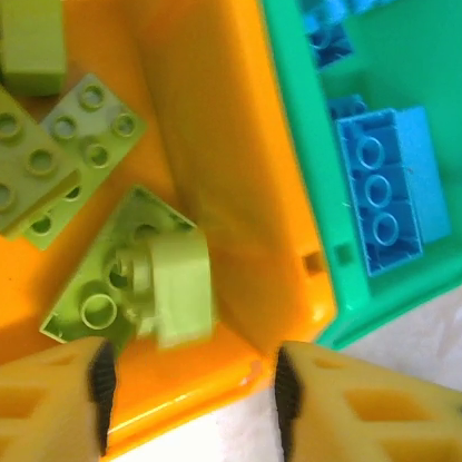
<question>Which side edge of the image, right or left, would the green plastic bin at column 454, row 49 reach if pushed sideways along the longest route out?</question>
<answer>Left</answer>
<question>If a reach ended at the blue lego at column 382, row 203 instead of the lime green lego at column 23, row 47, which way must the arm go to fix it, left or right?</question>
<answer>Left</answer>
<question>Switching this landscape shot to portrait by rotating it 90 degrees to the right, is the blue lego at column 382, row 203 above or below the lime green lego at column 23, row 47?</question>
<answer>Below</answer>
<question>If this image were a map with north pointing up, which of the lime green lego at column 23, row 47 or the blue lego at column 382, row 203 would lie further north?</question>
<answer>The lime green lego</answer>
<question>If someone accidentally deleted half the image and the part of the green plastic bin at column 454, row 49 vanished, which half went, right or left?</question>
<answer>Right</answer>
